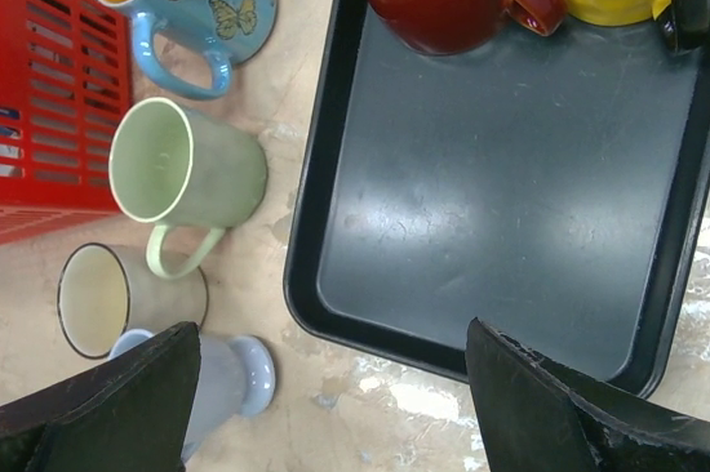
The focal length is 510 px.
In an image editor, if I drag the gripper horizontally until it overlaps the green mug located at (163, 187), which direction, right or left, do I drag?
left

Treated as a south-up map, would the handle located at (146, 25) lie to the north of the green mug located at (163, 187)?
no

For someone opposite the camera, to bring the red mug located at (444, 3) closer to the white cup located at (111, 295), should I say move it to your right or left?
right

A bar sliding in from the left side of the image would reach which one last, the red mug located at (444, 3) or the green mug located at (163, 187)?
the red mug

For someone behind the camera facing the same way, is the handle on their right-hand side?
no

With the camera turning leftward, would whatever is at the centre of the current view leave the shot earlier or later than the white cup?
earlier

